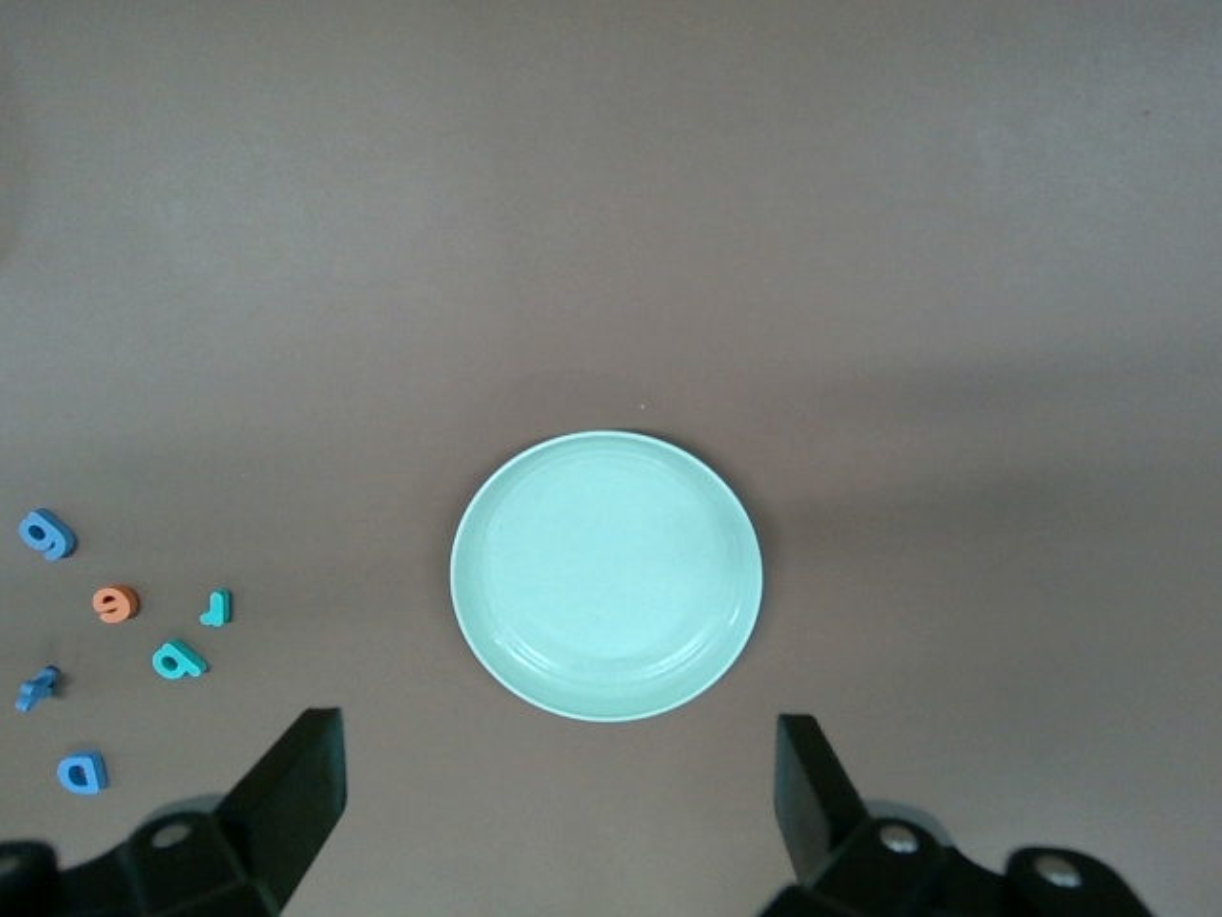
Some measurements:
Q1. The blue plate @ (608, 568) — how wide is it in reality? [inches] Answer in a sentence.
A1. The width across the blue plate @ (608, 568) works out to 7.9 in.

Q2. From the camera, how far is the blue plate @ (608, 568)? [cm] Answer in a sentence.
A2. In camera coordinates, the blue plate @ (608, 568) has a depth of 49.1 cm.

